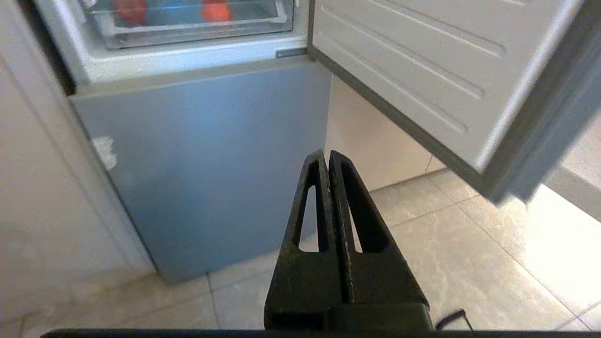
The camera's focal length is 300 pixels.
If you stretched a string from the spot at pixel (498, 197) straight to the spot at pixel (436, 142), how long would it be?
approx. 11.6cm

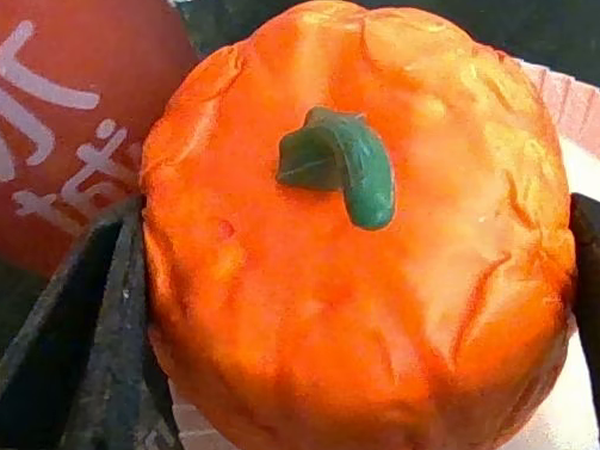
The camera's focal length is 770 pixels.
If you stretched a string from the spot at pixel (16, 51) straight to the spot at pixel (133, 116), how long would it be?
approx. 2.9cm

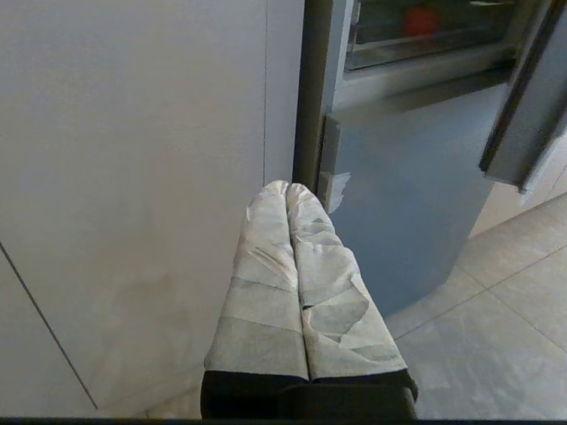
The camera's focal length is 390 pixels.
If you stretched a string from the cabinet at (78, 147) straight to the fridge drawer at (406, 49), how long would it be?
approx. 65.7cm

